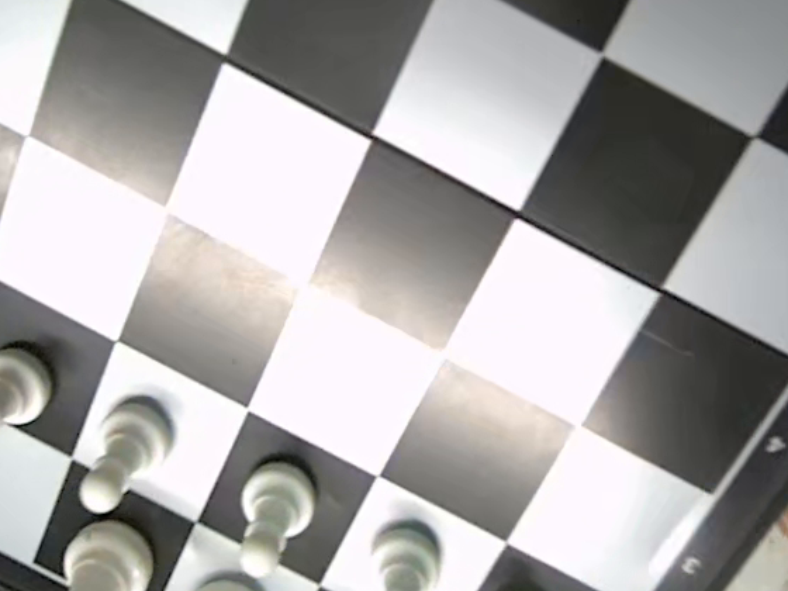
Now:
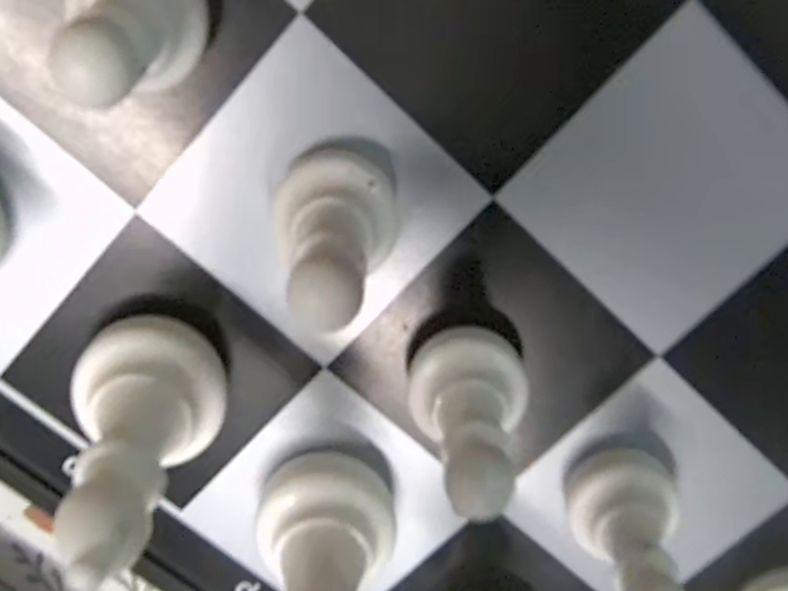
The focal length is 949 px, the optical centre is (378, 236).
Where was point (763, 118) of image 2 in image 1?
[101, 189]
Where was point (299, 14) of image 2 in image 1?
out of view
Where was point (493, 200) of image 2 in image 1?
out of view
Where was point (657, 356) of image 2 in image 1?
[118, 343]
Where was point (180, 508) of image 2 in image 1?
out of view
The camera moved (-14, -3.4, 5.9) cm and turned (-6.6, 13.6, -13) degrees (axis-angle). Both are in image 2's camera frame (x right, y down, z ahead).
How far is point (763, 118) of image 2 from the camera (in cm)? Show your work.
In image 1: (101, 189)
Lens distortion: small
Corrected for the turn = (101, 189) rotated by (6.6, -13.6, 13) degrees = (-139, -29)
Parallax in x = -139 - 763 = -902 px
Pixels from centre = -139 - 378 = -517 px
Depth = (focal length * move right - pixels from centre * move ahead) / parallax = (949 * (-14) - (-517) * 5.9) / (-902) = (-13286 - (-3050.3)) / (-902) = -10235.7 / (-902) = 11.3 cm
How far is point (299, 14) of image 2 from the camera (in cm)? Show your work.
In image 1: out of view, so can't triangulate
Estimated depth: about 10.9 cm
